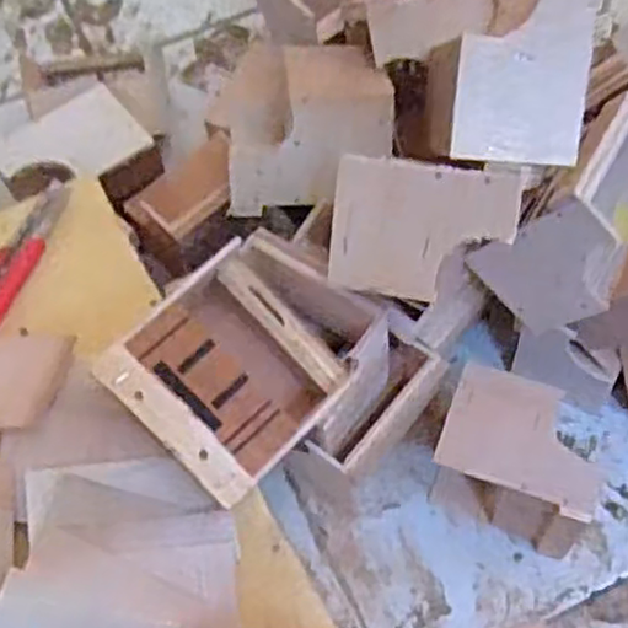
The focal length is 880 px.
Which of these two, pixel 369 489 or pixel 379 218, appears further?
pixel 369 489

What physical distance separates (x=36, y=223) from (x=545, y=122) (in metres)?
0.32

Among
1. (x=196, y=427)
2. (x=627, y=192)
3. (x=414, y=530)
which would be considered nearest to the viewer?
(x=196, y=427)

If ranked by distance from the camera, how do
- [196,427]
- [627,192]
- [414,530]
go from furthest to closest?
[414,530], [627,192], [196,427]

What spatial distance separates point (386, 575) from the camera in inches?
23.66

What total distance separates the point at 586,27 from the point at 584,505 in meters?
0.27

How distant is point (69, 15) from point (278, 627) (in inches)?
24.84

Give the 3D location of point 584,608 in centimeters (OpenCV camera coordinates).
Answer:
(18.4, 20.1, 57.7)

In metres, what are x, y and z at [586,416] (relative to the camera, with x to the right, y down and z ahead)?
(0.204, 0.077, 0.640)

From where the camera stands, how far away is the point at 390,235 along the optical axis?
47.8cm

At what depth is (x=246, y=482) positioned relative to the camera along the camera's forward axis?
437mm

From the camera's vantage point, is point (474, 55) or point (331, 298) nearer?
point (474, 55)

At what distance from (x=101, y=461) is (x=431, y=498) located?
0.25 m

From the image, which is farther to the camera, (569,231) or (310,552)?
(310,552)

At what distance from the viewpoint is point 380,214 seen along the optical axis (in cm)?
47.8

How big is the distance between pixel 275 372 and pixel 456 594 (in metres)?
0.21

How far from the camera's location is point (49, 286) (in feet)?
1.86

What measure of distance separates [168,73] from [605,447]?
501mm

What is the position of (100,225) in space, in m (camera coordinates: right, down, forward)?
(-0.138, -0.057, 0.587)

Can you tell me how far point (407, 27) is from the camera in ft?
1.81

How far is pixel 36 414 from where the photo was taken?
1.620 feet

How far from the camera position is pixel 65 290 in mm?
571

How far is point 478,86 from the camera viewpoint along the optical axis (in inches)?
18.50
